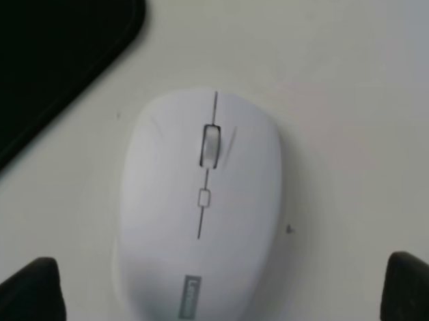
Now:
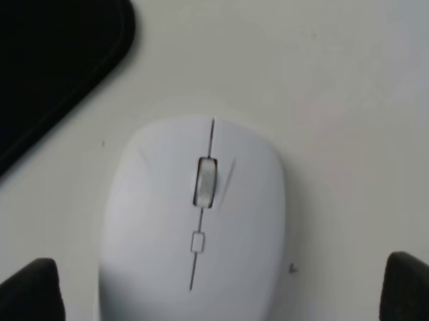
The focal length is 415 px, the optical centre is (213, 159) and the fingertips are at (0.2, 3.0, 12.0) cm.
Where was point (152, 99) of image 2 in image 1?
[161, 75]
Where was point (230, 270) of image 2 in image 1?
[233, 224]
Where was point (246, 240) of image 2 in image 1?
[248, 198]
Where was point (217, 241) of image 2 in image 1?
[222, 198]
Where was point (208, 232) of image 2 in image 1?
[213, 190]
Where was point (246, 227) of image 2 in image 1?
[247, 187]
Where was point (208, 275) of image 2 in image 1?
[213, 228]
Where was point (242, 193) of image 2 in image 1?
[243, 157]
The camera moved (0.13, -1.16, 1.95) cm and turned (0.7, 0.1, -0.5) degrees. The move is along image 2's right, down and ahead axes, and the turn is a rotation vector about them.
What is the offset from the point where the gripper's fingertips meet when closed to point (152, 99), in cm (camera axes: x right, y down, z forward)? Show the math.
In image 1: (161, 75)
Lens distortion: small
With the camera's turn undone = (161, 75) rotated by (-0.7, -0.1, 0.5) degrees = (161, 80)
Disparity in y = 80 − 99 = -19 px
Pixels from centre = 80 − 159 = -79 px
Depth = (focal length × move down − pixels from centre × move ahead) / disparity = (415 × (-1.16) − (-79) × 1.95) / (-19) = (-481.4 − (-154.05)) / (-19) = -327.35 / (-19) = 17.2 cm
Right of the camera = (x − centre x) × depth / focal length = (152 − 213) × 17.2 / 415 = -2.5 cm
Down from the camera = (y − centre y) × depth / focal length = (99 − 159) × 17.2 / 415 = -2.5 cm
Offset = (right, down, depth) − fingertips = (-2.5, -2.5, 17.2) − (0.2, 3.0, 12.0) = (-2.7, -5.5, 5.2) cm
Between the fingers? no
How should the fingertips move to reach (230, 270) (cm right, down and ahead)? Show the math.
In image 1: (233, 224)
Lens distortion: small
With the camera's turn undone = (233, 224) rotated by (-0.7, -0.1, 0.5) degrees = (232, 229)
Disparity in y = 229 − 270 = -41 px
Pixels from centre = 229 − 159 = 70 px
Depth = (focal length × move down − pixels from centre × move ahead) / disparity = (415 × (-1.16) − 70 × 1.95) / (-41) = (-481.4 − 136.5) / (-41) = -617.9 / (-41) = 15.1 cm
Right of the camera = (x − centre x) × depth / focal length = (230 − 213) × 15.1 / 415 = 0.6 cm
Down from the camera = (y − centre y) × depth / focal length = (270 − 159) × 15.1 / 415 = 4.0 cm
Offset = (right, down, depth) − fingertips = (0.6, 4.0, 15.1) − (0.2, 3.0, 12.0) = (0.4, 1.0, 3.1) cm
Between the fingers? no
